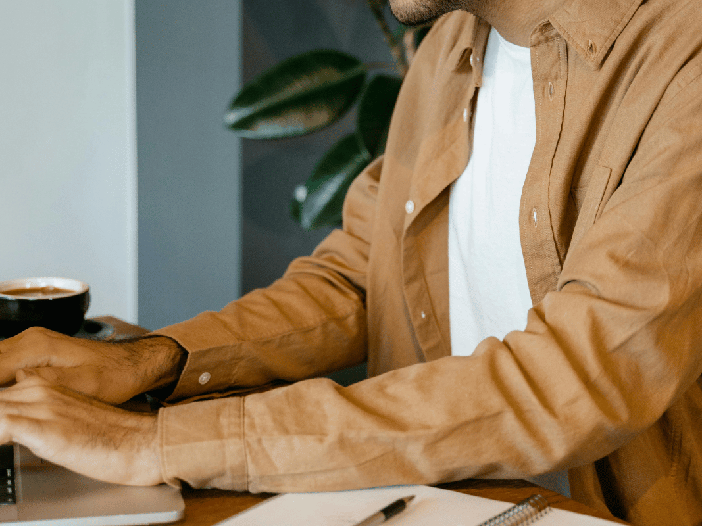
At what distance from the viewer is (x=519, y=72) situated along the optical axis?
0.93m

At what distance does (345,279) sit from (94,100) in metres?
1.63

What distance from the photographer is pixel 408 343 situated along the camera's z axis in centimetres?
106

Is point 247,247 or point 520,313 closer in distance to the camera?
point 520,313

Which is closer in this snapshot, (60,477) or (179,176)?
(60,477)

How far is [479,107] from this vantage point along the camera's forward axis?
100cm

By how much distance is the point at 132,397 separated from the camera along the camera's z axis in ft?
2.56

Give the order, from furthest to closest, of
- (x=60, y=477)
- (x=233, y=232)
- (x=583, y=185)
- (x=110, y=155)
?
(x=110, y=155) > (x=233, y=232) > (x=583, y=185) > (x=60, y=477)

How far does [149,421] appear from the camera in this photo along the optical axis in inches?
23.6

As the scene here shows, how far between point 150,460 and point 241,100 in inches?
50.7

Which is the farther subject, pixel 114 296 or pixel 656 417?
pixel 114 296

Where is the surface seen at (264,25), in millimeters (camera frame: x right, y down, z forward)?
(-236, -653, 1909)

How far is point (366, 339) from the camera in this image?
1.08m

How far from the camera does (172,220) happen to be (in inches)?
89.4

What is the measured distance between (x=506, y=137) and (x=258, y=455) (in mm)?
565

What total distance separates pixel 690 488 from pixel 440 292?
425 mm

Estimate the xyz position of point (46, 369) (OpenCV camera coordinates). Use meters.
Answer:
(-0.31, 0.11, 0.70)

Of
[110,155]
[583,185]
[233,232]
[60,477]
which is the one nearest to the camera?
[60,477]

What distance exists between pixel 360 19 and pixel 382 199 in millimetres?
1181

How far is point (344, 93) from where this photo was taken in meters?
1.75

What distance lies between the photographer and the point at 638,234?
0.61 meters

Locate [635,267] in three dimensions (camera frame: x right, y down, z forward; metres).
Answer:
(0.25, 0.00, 0.60)

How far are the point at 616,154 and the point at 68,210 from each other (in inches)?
82.3
